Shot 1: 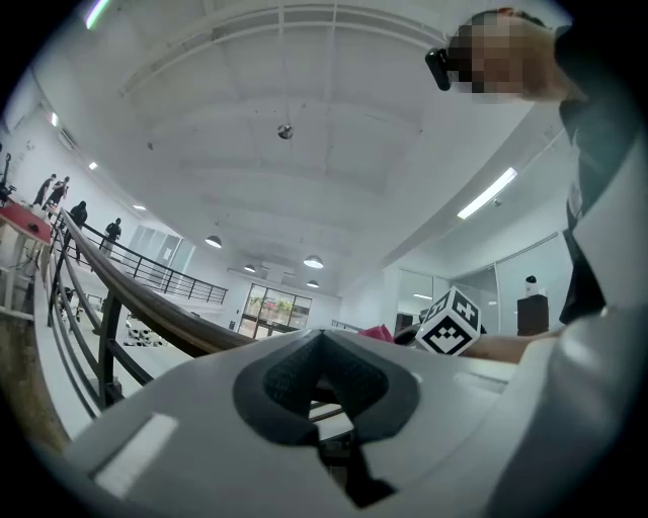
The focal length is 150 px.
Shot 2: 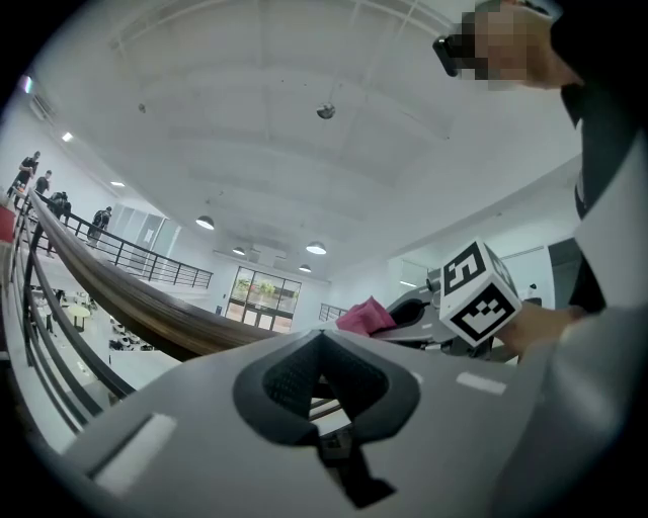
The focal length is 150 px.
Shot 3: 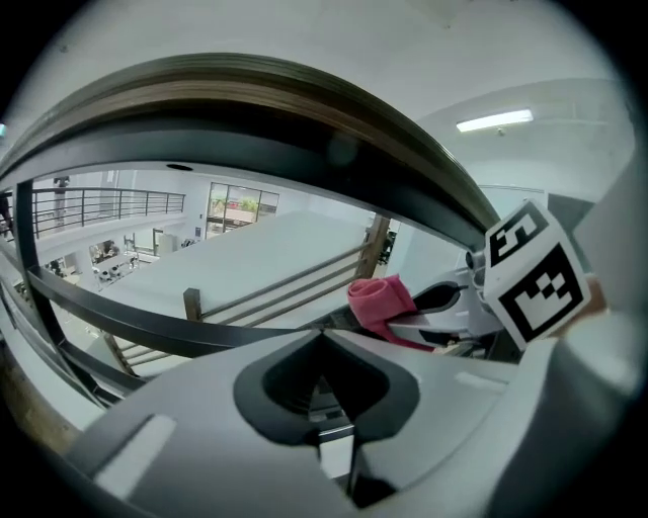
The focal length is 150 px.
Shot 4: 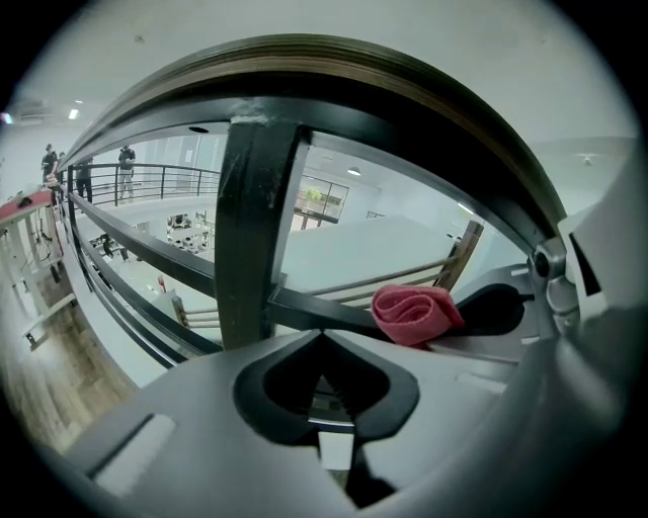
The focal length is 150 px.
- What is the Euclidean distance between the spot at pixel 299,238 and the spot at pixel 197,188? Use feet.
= 14
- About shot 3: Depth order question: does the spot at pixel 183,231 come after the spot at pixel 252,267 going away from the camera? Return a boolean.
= true
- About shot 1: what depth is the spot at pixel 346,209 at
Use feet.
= 11
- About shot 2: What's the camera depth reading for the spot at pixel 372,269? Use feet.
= 11
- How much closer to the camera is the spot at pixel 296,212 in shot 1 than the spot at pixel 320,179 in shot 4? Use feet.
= 8
